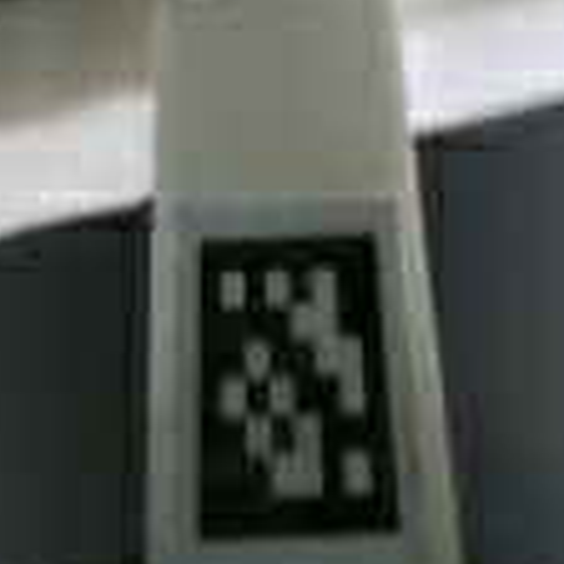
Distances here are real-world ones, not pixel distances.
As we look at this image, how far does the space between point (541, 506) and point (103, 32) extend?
0.780ft

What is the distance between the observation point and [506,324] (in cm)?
29.7

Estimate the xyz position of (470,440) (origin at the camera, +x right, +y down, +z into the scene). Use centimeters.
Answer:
(7.7, 3.6, 32.9)

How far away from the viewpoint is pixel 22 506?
324mm

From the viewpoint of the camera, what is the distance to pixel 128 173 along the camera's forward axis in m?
0.204

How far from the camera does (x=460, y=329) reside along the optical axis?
295mm

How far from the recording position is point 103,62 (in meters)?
0.201

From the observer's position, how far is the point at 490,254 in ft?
0.911

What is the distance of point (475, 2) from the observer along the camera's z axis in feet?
0.631

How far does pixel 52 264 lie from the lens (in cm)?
26.2

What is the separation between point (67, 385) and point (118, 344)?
2.4cm

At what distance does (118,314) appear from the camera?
27.6 cm

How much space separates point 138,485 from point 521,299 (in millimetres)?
155

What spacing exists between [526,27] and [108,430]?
181 millimetres

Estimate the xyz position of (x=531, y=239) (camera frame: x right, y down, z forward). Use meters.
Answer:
(0.085, -0.008, 0.276)

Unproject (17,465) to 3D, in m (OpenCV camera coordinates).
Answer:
(-0.104, 0.041, 0.312)
